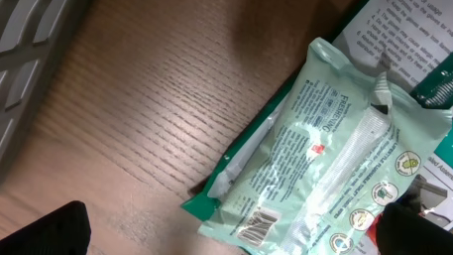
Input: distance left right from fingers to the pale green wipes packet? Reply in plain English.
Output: Should be 5.3 centimetres right.
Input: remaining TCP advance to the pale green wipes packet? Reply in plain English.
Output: Roughly 6.5 centimetres.
